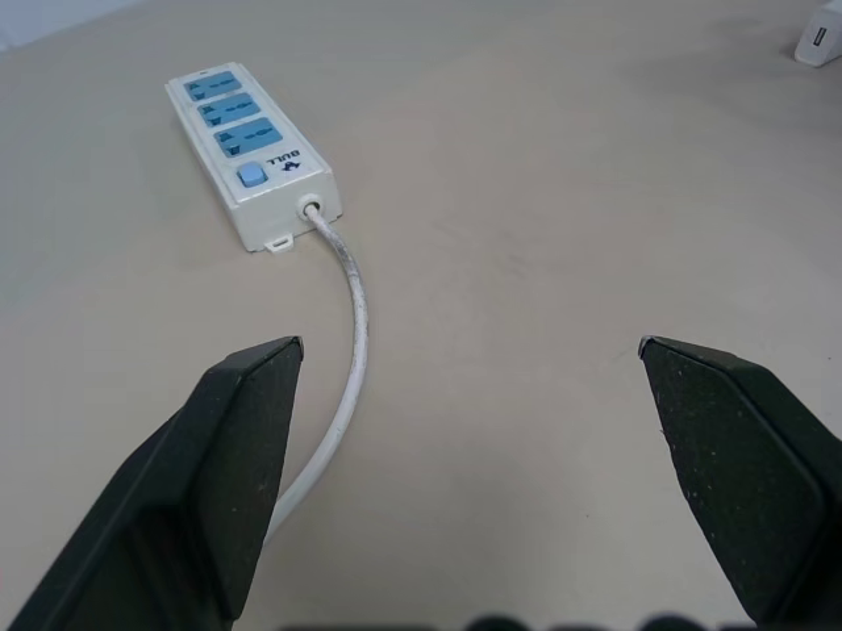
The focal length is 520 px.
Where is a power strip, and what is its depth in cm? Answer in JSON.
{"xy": [265, 170], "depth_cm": 25.3}
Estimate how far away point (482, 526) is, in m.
0.165
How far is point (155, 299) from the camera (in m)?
0.244
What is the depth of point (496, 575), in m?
0.154
